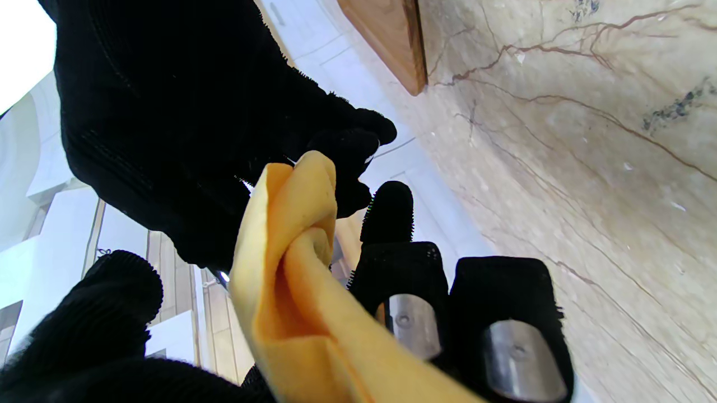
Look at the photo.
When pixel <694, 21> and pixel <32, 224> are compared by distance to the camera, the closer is pixel <694, 21>.
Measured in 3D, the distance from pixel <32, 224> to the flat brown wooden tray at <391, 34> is 87 centimeters.
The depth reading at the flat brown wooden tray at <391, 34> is 34 centimeters.
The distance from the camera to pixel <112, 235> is 62 centimeters.
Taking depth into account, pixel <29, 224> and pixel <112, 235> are 26 centimeters apart.
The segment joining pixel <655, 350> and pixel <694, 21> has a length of 19 centimeters.
